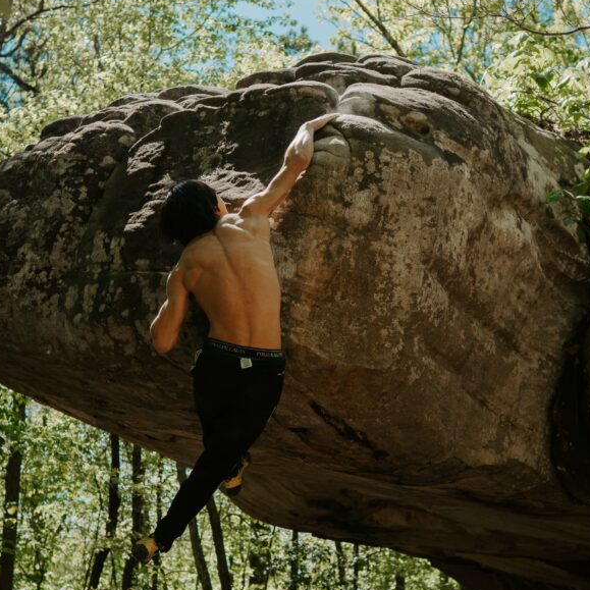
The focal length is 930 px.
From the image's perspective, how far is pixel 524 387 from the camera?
662 centimetres

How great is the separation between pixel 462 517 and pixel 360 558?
9187mm

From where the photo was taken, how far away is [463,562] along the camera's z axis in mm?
10358

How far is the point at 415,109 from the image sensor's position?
6.19 metres

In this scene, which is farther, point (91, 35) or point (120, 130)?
point (91, 35)

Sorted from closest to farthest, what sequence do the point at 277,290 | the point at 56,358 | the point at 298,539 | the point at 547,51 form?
the point at 277,290 < the point at 56,358 < the point at 547,51 < the point at 298,539

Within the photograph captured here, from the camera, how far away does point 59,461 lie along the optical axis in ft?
47.7

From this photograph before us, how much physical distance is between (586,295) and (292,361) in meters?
2.54

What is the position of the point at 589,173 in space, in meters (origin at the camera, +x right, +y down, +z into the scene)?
(2.20, -0.90, 7.04)

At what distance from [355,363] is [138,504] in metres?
11.2

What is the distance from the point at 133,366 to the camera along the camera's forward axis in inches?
238

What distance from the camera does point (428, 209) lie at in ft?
19.4

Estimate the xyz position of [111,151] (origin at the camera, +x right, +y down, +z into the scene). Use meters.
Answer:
(-1.30, -1.02, 6.68)

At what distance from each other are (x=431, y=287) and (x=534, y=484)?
6.15 ft

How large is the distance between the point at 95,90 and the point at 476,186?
1231 cm

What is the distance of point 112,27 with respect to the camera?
1908cm

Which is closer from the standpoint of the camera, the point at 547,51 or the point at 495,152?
the point at 495,152

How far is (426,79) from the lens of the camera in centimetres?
665

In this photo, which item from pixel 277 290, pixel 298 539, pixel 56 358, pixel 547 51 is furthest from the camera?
pixel 298 539

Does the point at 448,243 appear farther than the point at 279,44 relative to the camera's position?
No

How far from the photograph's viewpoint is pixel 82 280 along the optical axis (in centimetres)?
621

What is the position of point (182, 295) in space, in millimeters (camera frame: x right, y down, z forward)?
(-651, 2, 5427)

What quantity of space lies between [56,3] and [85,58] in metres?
1.85
